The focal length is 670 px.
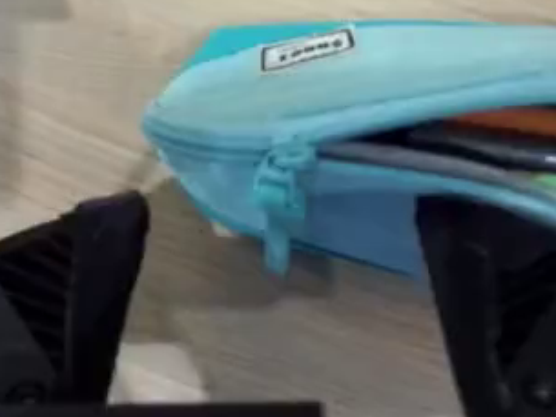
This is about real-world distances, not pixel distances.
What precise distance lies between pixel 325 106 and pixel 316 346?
11.2 cm

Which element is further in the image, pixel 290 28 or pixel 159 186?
pixel 159 186

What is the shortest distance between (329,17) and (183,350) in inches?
5.88

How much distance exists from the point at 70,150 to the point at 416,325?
159 millimetres

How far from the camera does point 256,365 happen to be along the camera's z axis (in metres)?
0.28

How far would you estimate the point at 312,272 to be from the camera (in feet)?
0.90

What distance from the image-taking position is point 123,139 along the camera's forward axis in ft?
0.90

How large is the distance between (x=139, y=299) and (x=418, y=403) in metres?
0.12

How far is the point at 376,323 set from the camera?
273 mm

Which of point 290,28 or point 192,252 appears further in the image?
point 192,252

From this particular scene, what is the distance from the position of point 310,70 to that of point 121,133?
9.5 centimetres

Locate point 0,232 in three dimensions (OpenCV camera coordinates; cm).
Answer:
(-11.7, 1.0, 28.1)

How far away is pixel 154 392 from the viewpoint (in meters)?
0.28

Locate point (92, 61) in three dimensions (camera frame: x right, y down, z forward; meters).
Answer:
(-0.077, -0.062, 0.273)

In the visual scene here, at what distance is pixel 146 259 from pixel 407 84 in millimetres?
133

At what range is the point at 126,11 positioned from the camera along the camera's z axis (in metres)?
0.27

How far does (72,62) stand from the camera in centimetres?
27.4

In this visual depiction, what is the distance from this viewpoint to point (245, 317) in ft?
0.91

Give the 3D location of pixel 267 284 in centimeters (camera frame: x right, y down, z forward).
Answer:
(-0.4, 3.1, 27.5)

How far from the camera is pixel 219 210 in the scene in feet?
0.78
